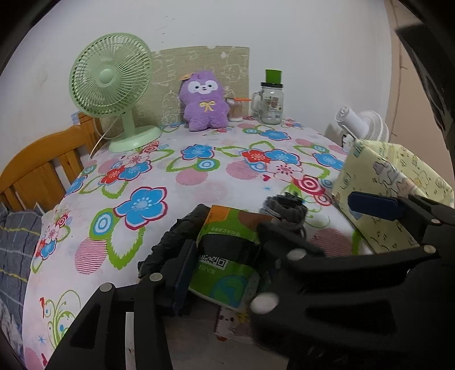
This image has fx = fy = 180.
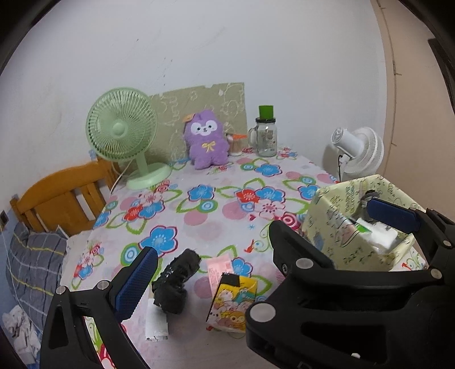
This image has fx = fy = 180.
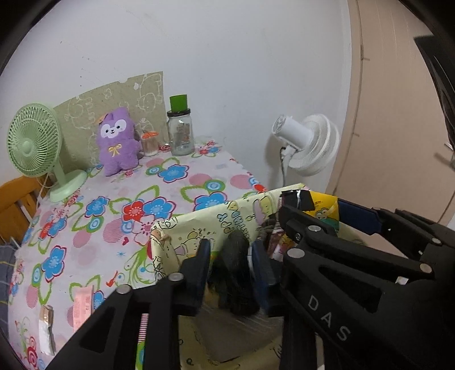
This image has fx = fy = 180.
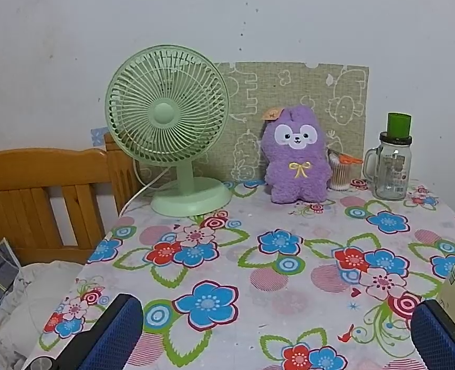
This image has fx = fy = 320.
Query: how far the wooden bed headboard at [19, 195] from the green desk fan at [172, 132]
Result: 607 millimeters.
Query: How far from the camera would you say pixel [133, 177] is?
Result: 779 millimeters.
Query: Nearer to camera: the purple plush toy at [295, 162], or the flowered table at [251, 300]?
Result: The flowered table.
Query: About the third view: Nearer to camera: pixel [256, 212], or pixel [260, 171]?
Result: Pixel [256, 212].
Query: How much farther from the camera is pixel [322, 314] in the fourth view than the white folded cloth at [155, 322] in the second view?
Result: 191 millimeters.
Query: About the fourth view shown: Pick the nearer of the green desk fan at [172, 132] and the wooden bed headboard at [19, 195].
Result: The green desk fan.
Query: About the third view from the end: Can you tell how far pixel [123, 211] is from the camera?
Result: 420 millimeters.
